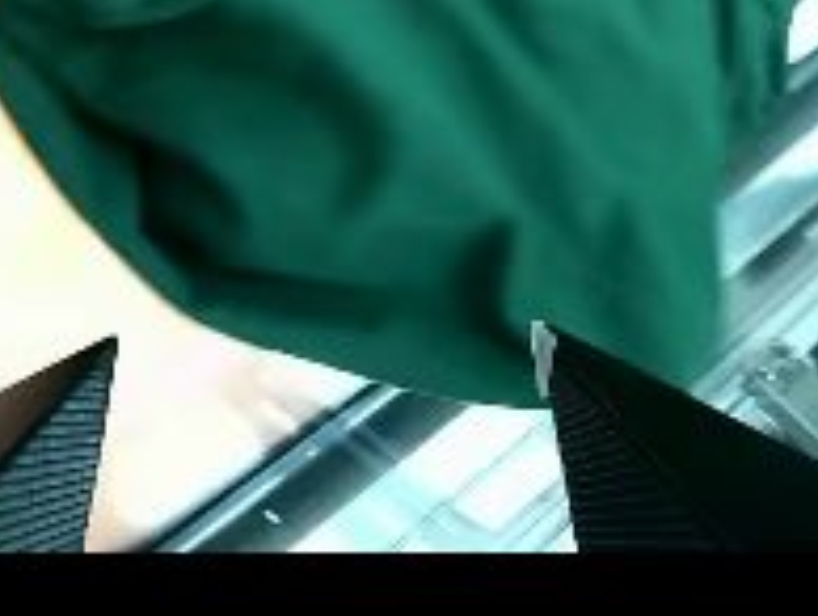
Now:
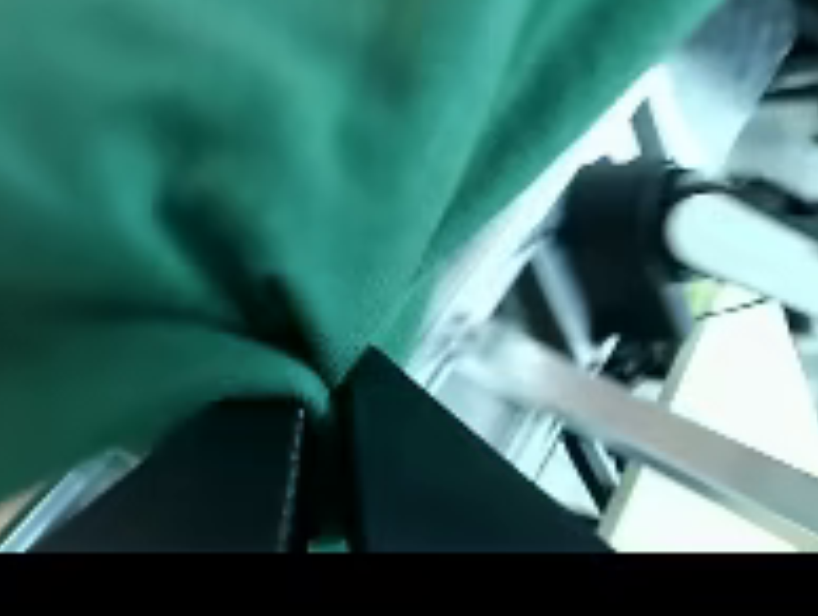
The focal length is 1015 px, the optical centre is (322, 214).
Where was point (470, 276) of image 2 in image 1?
[805, 297]
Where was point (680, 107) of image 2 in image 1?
out of view
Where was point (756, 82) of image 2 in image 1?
out of view
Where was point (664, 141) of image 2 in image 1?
out of view
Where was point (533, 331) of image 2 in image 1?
out of view
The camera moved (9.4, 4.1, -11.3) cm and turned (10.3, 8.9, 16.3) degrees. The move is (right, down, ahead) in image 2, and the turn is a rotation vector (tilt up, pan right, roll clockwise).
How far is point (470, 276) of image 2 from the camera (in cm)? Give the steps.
Same point in image 1: (805, 297)
Lens distortion: small
Corrected for the turn = (805, 297) rotated by (-10.3, -8.9, -16.3) degrees = (661, 359)
Shift in x = 661 - 470 = 191 px
Pixels from centre = 661 - 322 = 339 px
Depth = (focal length * move right - pixels from centre * move ahead) / shift = (1015 * 9.4 - 339 * (-11.3)) / 191 = (9541 - (-3830.7)) / 191 = 13371.7 / 191 = 70.0 cm
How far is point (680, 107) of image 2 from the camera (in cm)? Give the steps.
Same point in image 1: out of view, so can't triangulate
Depth: about 94.7 cm
